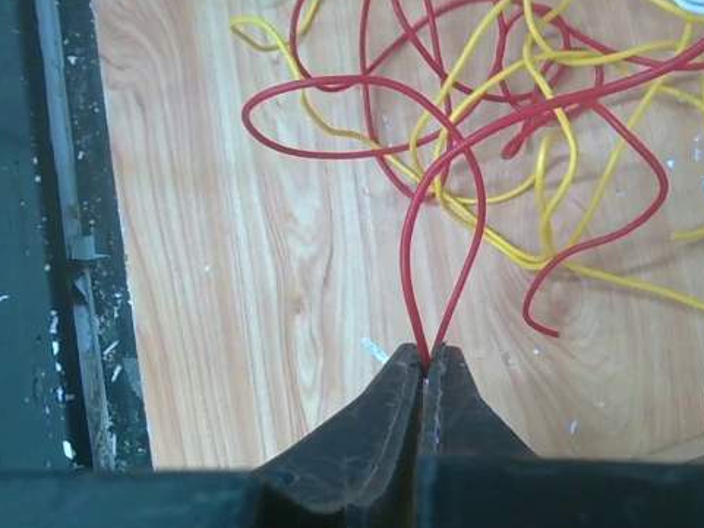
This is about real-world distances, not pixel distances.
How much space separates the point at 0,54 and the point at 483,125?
22.0 cm

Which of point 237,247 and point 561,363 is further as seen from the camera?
point 237,247

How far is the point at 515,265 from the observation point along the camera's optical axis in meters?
0.189

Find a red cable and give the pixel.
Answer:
(406, 249)

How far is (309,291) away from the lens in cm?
22.2

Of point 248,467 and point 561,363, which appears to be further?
point 248,467

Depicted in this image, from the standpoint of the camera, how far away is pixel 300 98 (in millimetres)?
227

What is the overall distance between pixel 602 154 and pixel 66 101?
0.736 feet

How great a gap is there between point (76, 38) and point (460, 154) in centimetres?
18.4

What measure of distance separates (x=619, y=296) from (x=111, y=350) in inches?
7.83

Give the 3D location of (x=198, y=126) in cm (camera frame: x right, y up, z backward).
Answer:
(-5.6, 5.1, -24.8)

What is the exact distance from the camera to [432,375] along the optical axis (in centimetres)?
11.9

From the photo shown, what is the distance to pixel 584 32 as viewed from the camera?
7.18 inches

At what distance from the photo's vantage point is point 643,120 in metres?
0.173

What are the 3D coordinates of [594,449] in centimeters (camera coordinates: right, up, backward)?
(7.1, -5.5, -17.4)

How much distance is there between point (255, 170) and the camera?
0.235 metres

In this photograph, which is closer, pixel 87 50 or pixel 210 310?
pixel 210 310

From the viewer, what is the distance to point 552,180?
185mm
